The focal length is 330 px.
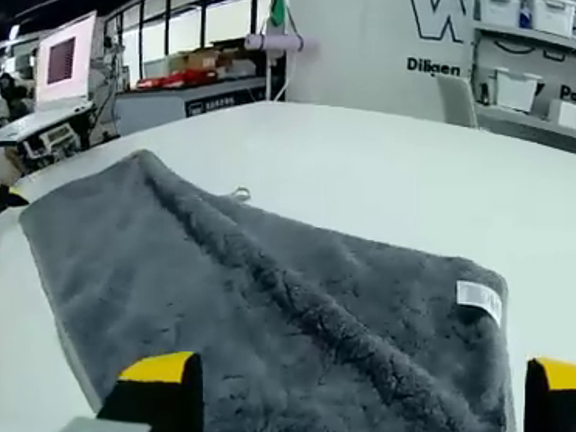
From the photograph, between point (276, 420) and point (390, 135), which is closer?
point (276, 420)

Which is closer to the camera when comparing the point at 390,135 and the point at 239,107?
the point at 390,135

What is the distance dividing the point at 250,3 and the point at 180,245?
4.00 m

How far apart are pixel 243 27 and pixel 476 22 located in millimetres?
2921

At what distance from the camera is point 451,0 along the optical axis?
188.5 cm

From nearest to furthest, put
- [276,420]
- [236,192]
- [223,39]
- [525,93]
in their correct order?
[276,420] → [236,192] → [525,93] → [223,39]

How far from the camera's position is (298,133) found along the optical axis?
0.78 m

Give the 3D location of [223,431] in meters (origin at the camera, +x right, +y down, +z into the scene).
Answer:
(-0.045, 0.124, 0.158)

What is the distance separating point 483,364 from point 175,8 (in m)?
5.63

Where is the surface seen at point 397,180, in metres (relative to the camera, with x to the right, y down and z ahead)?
(0.174, -0.057, 0.497)

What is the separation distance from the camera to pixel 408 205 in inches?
16.45

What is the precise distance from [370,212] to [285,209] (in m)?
0.11

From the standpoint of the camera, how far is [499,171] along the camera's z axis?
531 millimetres

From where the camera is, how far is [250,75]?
2599 mm

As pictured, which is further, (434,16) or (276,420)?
(434,16)

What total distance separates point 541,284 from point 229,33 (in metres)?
4.34

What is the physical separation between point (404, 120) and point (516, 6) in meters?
1.39

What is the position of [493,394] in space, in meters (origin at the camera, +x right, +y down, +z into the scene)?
(0.122, 0.117, 0.153)

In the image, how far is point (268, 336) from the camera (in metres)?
0.22

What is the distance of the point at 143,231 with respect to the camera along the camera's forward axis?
359 millimetres

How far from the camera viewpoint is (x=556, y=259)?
10.78 inches

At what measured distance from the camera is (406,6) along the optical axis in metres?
2.10

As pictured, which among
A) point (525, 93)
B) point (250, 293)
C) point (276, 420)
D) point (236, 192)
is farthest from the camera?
point (525, 93)
